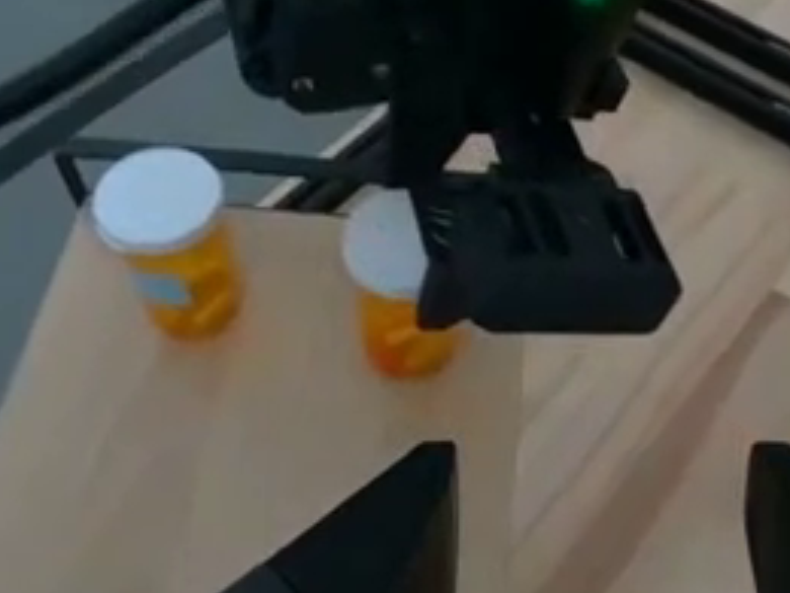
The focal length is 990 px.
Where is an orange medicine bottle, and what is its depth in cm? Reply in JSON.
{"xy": [159, 193], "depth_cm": 34.8}
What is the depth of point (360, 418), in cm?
37.9
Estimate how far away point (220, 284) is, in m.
0.381
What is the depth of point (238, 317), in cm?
40.1
